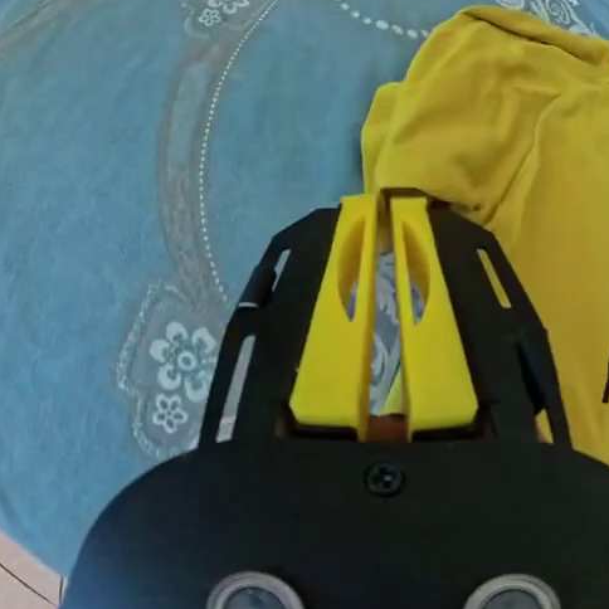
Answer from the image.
**Compute the depth of the spot at 185,18 in camera coordinates.**
26.6 cm

**Estimate the camera's range to the spot at 529,251.**
26.9 cm

**Depth estimate for the spot at 183,287, please.**
24.7 cm

**Guess how far the spot at 573,269 is from the lens.**
27.6 cm

**Checking: how far is the spot at 541,40 from my camera right now?**
29.1 cm

**what is distance of the spot at 176,418 to the camera**
23.7 cm

**Give the depth of the spot at 224,13 relative to the camera.**
26.9 cm

